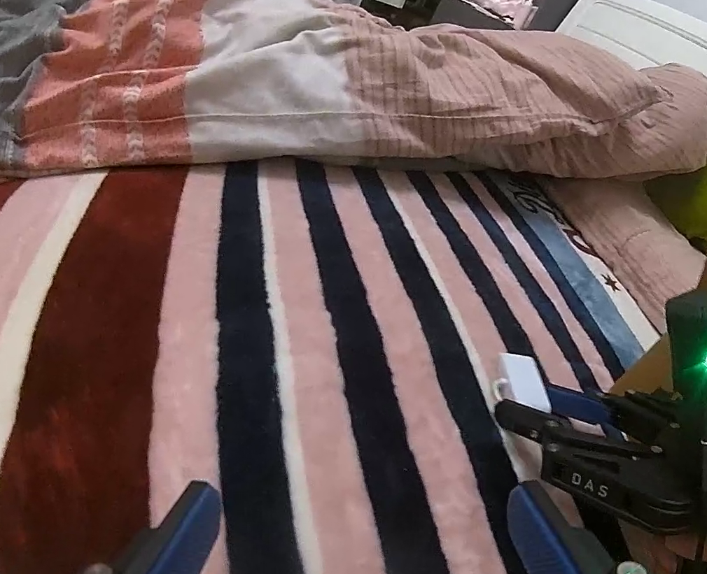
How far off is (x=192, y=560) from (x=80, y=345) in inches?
6.21

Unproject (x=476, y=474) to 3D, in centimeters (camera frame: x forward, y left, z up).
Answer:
(21.6, -6.9, -10.3)

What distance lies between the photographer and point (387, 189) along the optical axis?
455 mm

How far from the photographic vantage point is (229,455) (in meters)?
0.178

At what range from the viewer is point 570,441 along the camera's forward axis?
0.636 ft

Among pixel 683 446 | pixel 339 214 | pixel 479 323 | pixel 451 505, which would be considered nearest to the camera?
pixel 683 446

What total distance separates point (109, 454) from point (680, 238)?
2.632 feet

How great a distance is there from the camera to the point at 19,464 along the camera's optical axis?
13.4 cm

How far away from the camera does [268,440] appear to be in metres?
0.192

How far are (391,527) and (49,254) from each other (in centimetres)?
26.6

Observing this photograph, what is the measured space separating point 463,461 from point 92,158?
37.2 cm

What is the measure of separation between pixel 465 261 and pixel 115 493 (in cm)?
33.6

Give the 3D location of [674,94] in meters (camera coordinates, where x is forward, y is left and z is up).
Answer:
(0.481, -0.483, 0.332)

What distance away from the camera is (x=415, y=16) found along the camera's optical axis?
134.8 cm

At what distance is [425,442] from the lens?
22.2 centimetres

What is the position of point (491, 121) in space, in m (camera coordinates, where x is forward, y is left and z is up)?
(0.436, -0.148, 0.189)

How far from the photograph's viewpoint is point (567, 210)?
1.931ft

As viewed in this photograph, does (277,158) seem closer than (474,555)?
No

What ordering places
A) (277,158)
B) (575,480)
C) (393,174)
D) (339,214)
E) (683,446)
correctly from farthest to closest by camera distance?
(393,174)
(277,158)
(339,214)
(575,480)
(683,446)

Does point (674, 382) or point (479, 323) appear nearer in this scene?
point (674, 382)

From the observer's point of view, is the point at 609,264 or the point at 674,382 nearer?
the point at 674,382

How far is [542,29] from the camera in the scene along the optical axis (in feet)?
3.996

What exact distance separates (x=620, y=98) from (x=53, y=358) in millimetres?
613
